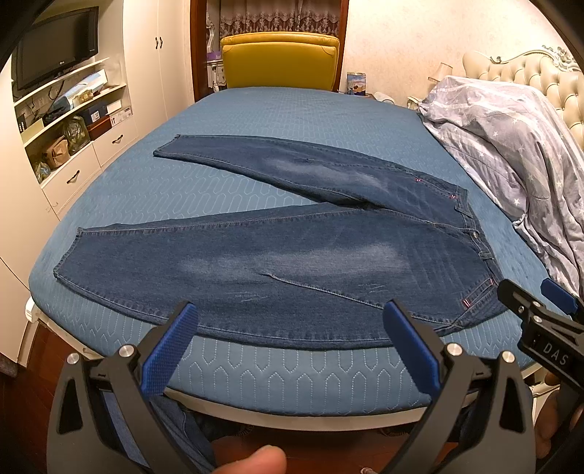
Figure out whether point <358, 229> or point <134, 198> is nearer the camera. Of point <134, 198> and point <358, 229>, the shallower in depth is point <358, 229>.
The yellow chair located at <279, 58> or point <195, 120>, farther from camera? Between the yellow chair located at <279, 58> and point <195, 120>, the greater distance from the camera belongs to the yellow chair located at <279, 58>.
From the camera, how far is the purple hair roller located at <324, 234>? I can't find the purple hair roller in this picture.
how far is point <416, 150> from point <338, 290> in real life distance from point <338, 290> to point <416, 150> is roughly 30.0 in
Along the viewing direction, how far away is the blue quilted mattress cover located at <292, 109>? The blue quilted mattress cover located at <292, 109> has a depth from the camera of 37.4 in.
